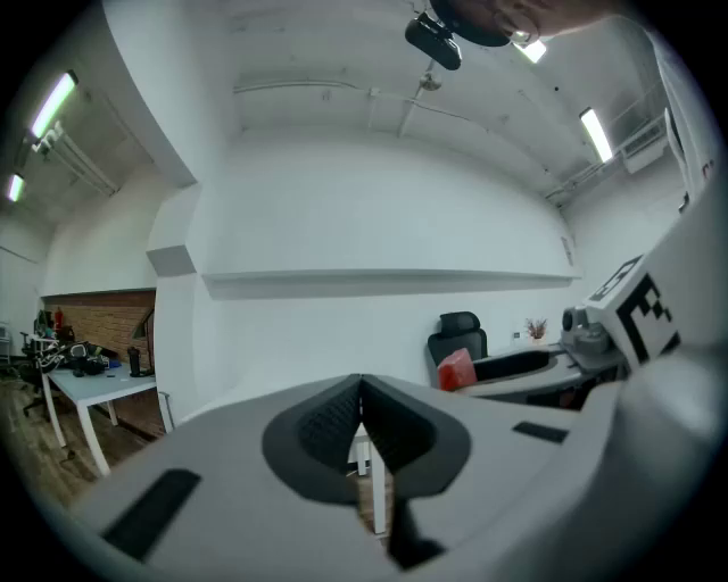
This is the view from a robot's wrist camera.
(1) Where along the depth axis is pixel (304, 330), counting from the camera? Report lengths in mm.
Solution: 1080
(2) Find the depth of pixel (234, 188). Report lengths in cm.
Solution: 101.7
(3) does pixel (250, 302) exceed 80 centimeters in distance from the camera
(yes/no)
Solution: Yes
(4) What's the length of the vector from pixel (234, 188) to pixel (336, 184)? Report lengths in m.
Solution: 0.797
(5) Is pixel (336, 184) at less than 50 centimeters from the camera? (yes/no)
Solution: No
